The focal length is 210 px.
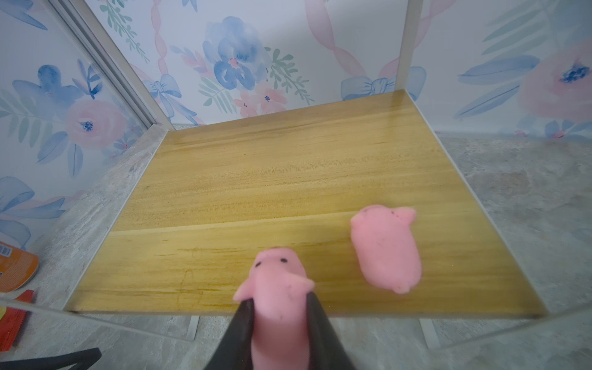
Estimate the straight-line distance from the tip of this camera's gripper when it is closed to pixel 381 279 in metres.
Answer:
0.051

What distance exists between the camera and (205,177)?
203 mm

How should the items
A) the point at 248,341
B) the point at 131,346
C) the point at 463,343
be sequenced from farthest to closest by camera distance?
the point at 131,346
the point at 463,343
the point at 248,341

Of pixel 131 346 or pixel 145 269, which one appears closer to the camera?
pixel 145 269

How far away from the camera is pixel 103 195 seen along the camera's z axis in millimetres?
495

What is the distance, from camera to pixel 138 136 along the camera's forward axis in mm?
690

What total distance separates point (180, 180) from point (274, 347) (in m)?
0.177

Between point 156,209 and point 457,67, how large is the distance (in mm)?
468

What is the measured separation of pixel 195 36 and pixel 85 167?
0.450 metres

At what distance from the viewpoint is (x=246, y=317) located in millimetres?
75

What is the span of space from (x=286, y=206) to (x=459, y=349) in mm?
233

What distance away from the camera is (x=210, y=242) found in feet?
0.513

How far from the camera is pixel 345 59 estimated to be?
1.241 ft

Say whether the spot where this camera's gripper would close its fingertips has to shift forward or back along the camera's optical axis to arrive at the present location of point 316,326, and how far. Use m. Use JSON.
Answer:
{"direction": "back", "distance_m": 0.024}

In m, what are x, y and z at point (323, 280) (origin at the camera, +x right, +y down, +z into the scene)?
(0.026, 0.054, 0.124)

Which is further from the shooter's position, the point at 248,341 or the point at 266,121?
the point at 266,121

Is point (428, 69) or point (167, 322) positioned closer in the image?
point (167, 322)

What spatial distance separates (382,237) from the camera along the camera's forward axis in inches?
4.17

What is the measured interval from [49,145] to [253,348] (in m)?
0.702

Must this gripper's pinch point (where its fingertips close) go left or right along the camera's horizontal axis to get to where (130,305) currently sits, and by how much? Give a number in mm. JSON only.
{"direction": "left", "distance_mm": 101}

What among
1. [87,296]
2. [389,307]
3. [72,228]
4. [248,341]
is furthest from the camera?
[72,228]

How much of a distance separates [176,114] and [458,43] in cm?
67.5

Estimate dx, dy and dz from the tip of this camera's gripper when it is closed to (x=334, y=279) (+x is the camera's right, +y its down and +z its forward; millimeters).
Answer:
(33, 2, 29)

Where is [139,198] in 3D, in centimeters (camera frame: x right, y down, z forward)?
(-14.1, 1.2, 20.7)

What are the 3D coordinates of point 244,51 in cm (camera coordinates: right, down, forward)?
(-7.5, -26.0, 43.0)

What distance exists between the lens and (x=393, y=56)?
35.2 centimetres

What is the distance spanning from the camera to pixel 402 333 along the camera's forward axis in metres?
0.228
